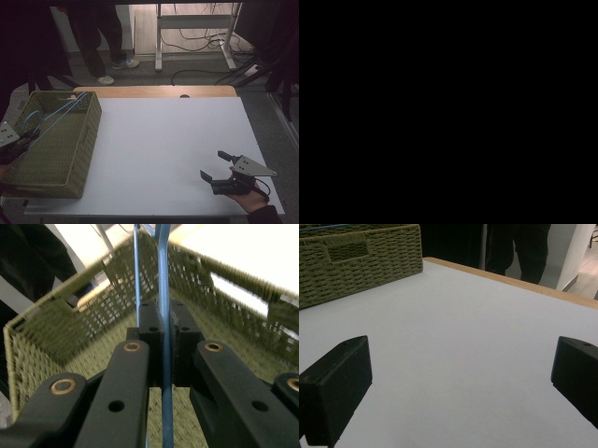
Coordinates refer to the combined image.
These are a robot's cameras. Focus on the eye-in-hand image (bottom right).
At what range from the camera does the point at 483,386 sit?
238 millimetres

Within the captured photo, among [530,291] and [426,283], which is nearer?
[530,291]

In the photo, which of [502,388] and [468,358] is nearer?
[502,388]

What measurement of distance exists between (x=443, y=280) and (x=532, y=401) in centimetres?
37.0

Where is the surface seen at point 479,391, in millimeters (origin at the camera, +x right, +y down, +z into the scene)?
(34, 63, 232)

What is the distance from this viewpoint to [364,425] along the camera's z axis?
0.196m

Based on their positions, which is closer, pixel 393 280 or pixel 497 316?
pixel 497 316

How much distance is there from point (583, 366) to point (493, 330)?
0.251 meters

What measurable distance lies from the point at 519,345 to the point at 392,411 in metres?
0.194

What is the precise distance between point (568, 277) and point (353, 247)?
1.834 m

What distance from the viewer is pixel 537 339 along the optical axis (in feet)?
1.024

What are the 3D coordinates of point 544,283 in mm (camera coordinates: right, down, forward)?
(763, -422, 1641)

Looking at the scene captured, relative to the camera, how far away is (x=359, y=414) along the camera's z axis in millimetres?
205

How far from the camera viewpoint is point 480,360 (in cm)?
27.2

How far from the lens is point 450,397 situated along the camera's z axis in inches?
8.85

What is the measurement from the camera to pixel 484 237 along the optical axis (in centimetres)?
161.6

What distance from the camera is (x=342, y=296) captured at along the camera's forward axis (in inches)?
16.84
